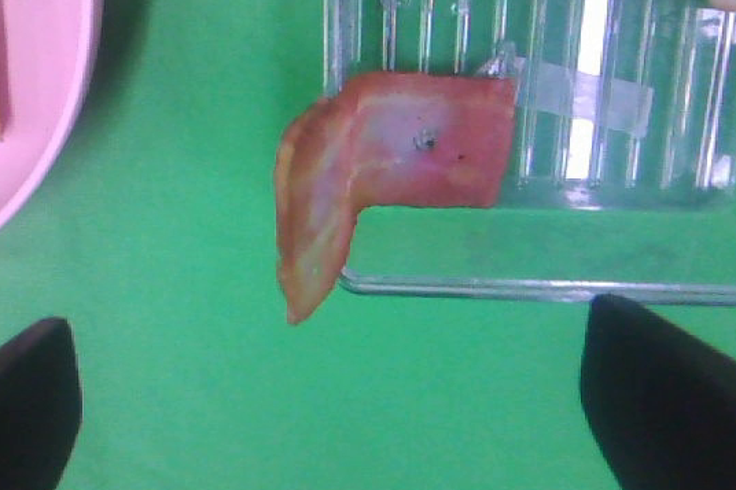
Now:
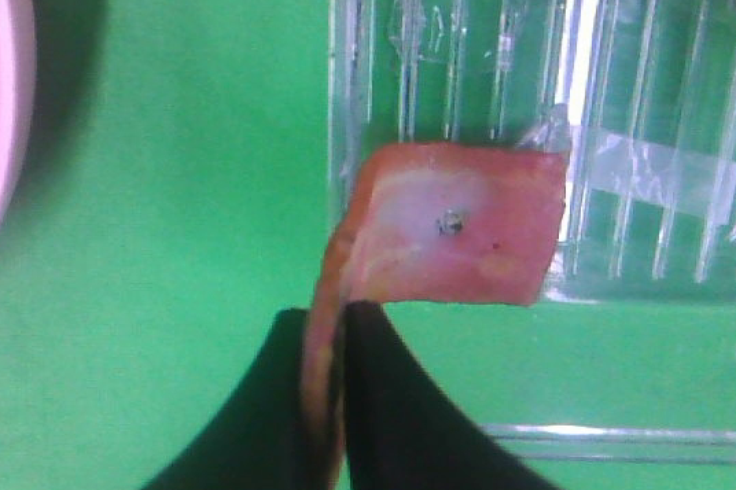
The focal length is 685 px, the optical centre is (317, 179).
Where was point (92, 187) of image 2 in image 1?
[139, 115]
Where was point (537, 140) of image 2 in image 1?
[492, 70]
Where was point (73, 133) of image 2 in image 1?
[125, 70]
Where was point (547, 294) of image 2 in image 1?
[503, 197]
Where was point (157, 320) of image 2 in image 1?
[188, 229]
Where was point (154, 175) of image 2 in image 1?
[188, 104]
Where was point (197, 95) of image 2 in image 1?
[223, 37]
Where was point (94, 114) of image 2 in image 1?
[142, 54]
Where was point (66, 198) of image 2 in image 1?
[118, 124]
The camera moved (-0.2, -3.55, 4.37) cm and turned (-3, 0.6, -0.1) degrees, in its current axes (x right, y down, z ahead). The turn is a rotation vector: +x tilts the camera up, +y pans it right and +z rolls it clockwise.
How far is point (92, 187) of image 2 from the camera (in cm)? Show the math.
In image 1: (139, 115)
Lens distortion: small
Corrected for the turn = (139, 115) rotated by (3, -0.6, 0.1) degrees = (130, 78)
Disparity in y = 78 - 187 = -109 px
Pixels from centre = 78 - 179 = -101 px
Depth = (focal length * move down - pixels from centre * move ahead) / disparity = (685 * (-3.55) - (-101) * 4.37) / (-109) = (-2431.75 - (-441.37)) / (-109) = -1990.38 / (-109) = 18.3 cm
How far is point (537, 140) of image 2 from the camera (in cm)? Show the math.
In image 1: (492, 70)
Lens distortion: small
Corrected for the turn = (492, 70) rotated by (3, -0.6, 0.1) degrees = (486, 34)
Disparity in y = 34 - 140 = -106 px
Pixels from centre = 34 - 179 = -145 px
Depth = (focal length * move down - pixels from centre * move ahead) / disparity = (685 * (-3.55) - (-145) * 4.37) / (-106) = (-2431.75 - (-633.65)) / (-106) = -1798.1 / (-106) = 17.0 cm
